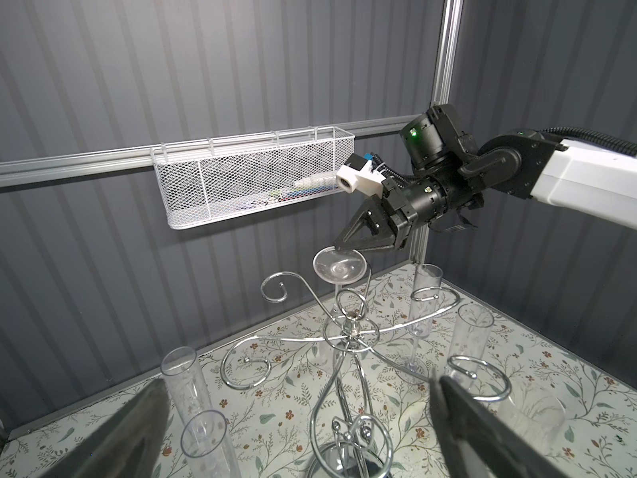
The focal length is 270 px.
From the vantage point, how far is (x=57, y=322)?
0.497 m

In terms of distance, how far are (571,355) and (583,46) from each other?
60.3cm

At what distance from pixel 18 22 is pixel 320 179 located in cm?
51.0

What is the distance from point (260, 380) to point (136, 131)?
529 mm

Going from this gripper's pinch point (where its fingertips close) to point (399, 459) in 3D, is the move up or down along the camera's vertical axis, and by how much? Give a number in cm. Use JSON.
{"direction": "down", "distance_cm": 30.1}

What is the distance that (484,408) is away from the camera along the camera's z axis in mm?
77

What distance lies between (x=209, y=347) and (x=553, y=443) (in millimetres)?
706

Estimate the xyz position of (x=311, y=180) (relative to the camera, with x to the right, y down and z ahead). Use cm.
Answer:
(-1.8, -11.3, 55.7)

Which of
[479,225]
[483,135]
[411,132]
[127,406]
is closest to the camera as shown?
[127,406]

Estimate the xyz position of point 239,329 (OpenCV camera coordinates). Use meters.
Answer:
(-0.229, 0.239, 0.745)

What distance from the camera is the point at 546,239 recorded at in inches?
27.15

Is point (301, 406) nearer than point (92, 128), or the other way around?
point (92, 128)

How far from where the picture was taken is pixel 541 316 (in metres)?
0.742

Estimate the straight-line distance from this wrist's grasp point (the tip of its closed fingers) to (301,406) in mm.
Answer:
527

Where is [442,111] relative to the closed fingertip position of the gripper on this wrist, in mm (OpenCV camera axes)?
(164, -203, 261)

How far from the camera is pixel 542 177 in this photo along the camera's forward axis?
0.304m

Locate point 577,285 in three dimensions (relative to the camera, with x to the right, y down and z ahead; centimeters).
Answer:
(59.3, 9.9, 66.2)

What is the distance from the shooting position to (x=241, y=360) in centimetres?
63.9

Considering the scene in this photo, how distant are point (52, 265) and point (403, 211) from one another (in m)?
0.617

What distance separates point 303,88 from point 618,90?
595 millimetres

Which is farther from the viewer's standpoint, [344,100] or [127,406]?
[344,100]

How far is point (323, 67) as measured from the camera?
609mm

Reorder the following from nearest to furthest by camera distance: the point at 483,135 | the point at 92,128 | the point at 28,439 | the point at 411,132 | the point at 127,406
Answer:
the point at 127,406
the point at 411,132
the point at 92,128
the point at 28,439
the point at 483,135

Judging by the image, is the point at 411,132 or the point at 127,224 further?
the point at 127,224

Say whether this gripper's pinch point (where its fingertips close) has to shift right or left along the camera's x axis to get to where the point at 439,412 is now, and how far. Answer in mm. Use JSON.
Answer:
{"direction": "right", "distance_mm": 46}

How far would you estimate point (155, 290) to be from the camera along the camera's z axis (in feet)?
1.908

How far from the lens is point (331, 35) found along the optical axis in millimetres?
592
